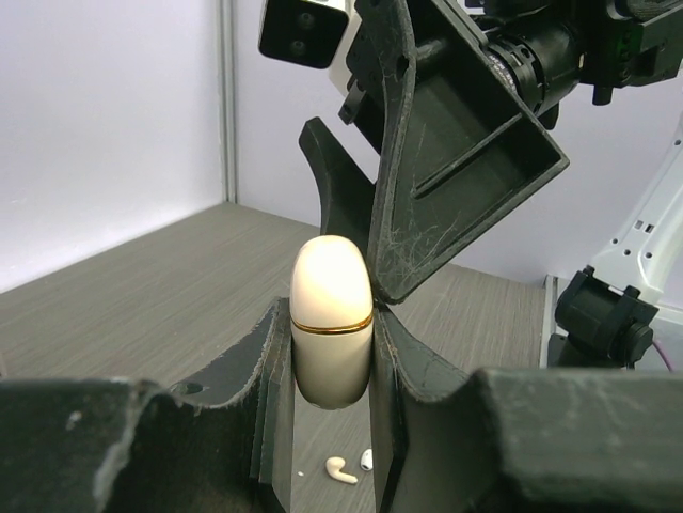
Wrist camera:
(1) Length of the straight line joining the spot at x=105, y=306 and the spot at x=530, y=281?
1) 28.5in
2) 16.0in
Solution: 1)
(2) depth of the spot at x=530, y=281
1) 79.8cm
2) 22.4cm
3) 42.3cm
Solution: 1)
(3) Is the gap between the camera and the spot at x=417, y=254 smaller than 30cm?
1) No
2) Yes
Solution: 2)
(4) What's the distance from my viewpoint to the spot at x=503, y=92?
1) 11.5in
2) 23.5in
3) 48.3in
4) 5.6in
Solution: 4)
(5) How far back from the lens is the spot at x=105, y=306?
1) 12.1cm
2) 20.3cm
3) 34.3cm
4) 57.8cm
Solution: 4)
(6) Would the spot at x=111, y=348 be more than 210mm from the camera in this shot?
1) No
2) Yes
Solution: 2)
